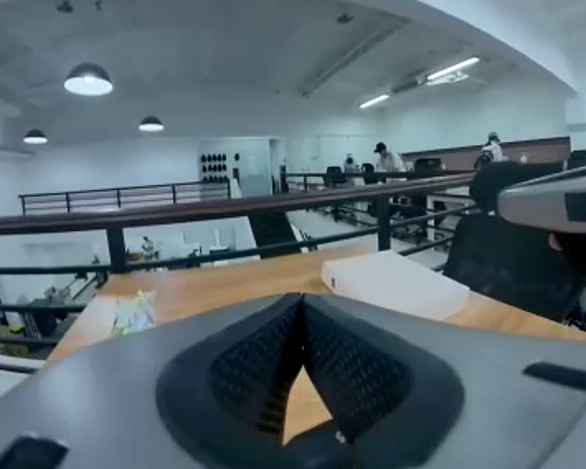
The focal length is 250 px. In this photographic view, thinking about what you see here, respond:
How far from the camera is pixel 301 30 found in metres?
2.86

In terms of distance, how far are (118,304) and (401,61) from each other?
209.74 inches

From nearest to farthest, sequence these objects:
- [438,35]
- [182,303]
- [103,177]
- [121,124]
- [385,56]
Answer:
[182,303], [438,35], [385,56], [121,124], [103,177]

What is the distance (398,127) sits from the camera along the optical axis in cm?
485.4

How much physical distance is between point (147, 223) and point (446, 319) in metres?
1.01

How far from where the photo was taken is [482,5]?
1.17 m

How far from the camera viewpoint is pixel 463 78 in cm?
348.5

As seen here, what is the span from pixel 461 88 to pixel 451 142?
1131 millimetres

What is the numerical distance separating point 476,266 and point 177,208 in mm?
1111

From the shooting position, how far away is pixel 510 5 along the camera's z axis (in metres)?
1.28

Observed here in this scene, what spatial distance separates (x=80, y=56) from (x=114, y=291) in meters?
4.25

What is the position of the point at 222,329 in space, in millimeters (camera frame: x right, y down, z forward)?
(-23, 32, 83)

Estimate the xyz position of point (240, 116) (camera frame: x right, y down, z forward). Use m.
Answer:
(-1.070, -2.288, 4.473)

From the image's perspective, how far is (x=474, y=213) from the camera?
800mm

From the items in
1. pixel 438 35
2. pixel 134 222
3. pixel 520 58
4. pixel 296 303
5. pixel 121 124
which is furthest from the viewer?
pixel 121 124

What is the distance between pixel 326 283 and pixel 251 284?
0.22 metres

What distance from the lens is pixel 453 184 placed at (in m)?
1.37

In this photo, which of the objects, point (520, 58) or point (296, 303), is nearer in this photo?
point (296, 303)

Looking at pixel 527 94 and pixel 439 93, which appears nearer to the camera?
pixel 527 94

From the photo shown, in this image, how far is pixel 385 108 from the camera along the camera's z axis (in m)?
4.80

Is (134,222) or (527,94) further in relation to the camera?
(527,94)

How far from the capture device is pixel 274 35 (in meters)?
2.94

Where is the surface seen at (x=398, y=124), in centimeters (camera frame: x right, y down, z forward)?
(234.8, -233.1, 482.8)
